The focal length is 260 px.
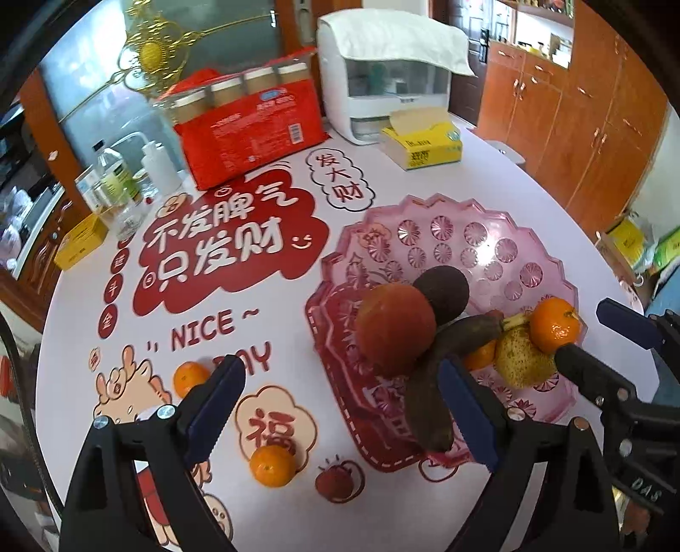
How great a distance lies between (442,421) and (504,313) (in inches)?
6.80

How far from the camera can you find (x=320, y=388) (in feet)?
0.786

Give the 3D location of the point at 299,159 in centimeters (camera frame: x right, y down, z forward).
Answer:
(-7.7, -25.5, 46.8)

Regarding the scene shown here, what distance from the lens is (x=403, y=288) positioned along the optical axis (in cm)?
19.5

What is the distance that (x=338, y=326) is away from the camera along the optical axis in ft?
0.684

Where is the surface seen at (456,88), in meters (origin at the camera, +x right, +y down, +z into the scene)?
(1.320, -2.234, 2.054)

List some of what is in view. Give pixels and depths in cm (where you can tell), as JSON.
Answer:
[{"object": "scalloped pink glass dish", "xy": [531, 238]}, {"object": "printed tablecloth", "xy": [276, 297], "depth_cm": 29.9}]

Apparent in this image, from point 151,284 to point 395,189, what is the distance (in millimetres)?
414

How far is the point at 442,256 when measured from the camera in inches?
11.30

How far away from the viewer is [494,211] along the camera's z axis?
262mm

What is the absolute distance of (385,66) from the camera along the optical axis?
343 millimetres

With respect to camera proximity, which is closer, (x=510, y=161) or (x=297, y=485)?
(x=297, y=485)

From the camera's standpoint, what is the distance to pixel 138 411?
0.732ft

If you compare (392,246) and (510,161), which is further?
(510,161)

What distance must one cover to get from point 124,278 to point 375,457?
45.9 centimetres

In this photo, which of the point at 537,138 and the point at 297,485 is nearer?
the point at 297,485

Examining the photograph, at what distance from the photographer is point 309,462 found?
0.657 feet

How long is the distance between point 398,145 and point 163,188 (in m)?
0.491
